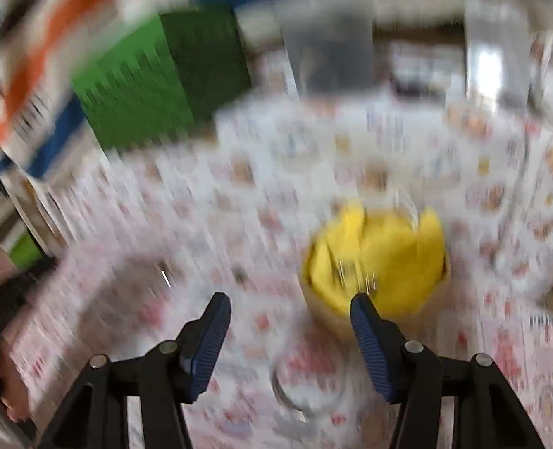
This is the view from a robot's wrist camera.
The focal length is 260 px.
Prompt: Along the viewing direction, how far away is the point at (433, 183), in mm? Leave out the unit.
Response: 191

Prompt: Tell me how far into the scene the point at (226, 99) sits, measured from the camera. (Unit: mm) Leave out the unit.
Response: 247

Prompt: Tell me how far into the scene the point at (469, 286) sits, measured from the camera. (Unit: mm) Leave out the unit.
Response: 187

Prompt: At what distance from the camera does the point at (209, 98) appear, in mm? Leave out the unit.
Response: 220

Prompt: Which of the point at (150, 217) and the point at (119, 173) is at the front, depth-wise?
Response: point at (119, 173)

Prompt: Find the distance between the point at (103, 280) and the camera. (Unit: mm) Leave out the unit.
Response: 293

Prompt: What is the Euclidean distance between the point at (226, 99) and the point at (103, 280), in mm? Leave out the unit.
Response: 290

